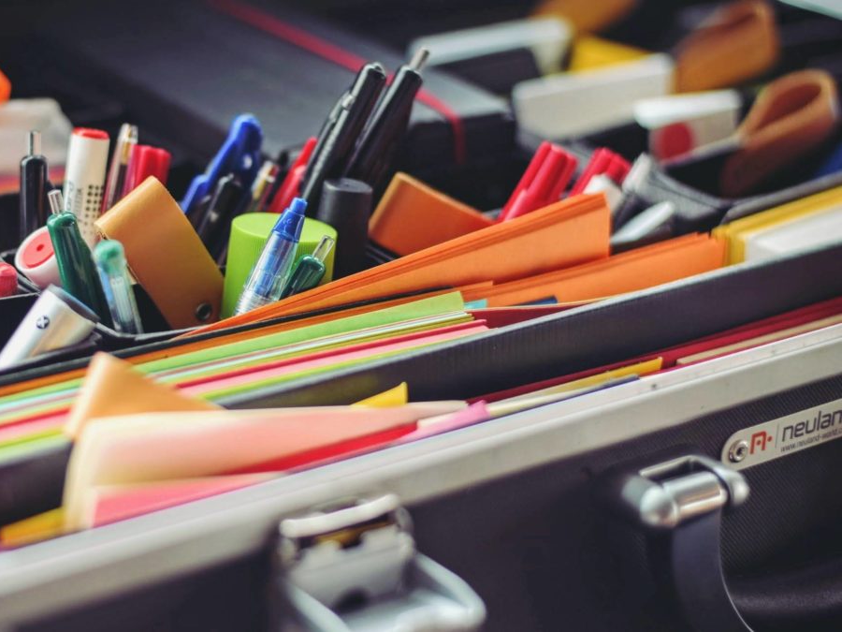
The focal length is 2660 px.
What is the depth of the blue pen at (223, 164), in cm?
118.9
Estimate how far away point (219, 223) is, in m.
1.170
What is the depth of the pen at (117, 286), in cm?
107.7
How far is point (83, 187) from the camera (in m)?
1.156
